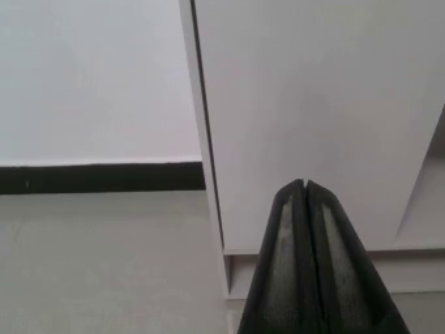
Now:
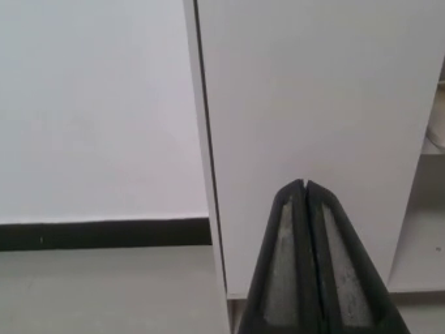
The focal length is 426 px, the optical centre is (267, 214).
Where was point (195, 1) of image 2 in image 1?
out of view
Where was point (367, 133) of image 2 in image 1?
[384, 81]
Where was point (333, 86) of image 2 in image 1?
[348, 24]
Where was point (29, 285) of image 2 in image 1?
[17, 231]
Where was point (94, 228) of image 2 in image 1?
[82, 173]
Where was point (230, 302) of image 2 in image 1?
[227, 257]
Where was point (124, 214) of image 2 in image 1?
[114, 158]
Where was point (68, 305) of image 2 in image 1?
[59, 254]
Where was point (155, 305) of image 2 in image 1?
[150, 255]
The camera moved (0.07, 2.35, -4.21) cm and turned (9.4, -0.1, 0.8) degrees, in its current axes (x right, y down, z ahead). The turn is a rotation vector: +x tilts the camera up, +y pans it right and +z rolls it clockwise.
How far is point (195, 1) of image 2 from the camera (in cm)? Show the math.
Match in image 1: out of view, so can't triangulate
Estimated depth ≈ 30.5 cm
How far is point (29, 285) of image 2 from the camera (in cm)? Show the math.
Match in image 1: (17, 231)
Lens distortion: small
Corrected for the turn = (17, 231) rotated by (-9.4, 0.1, -0.8) degrees = (14, 306)
Disparity in y = 306 − 285 = 21 px
Pixels from centre = 306 − 214 = 92 px
Depth = (focal length × move down − pixels from centre × move ahead) / disparity = (426 × 2.35 − 92 × (-4.21)) / 21 = (1001.1 − (-387.32)) / 21 = 1388.42 / 21 = 66.1 cm
